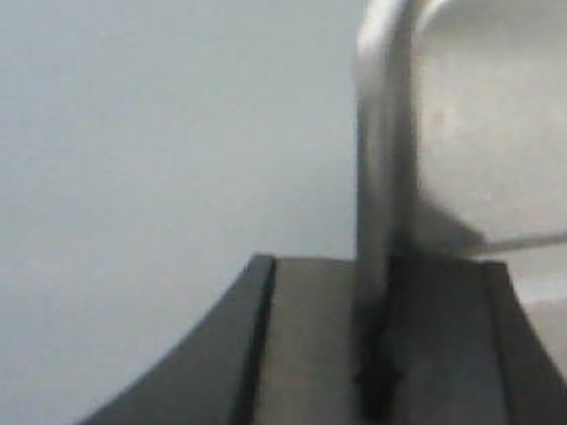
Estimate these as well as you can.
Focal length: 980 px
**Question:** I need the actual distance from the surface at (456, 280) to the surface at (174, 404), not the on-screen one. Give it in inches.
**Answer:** roughly 1.6 inches

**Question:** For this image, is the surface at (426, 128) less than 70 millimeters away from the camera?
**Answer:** no

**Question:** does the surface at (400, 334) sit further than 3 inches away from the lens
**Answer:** yes

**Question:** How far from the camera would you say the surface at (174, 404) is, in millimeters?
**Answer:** roughly 90 millimeters

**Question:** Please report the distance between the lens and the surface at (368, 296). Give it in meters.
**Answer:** roughly 0.112 meters

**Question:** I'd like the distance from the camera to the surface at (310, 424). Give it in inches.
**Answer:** roughly 3.7 inches

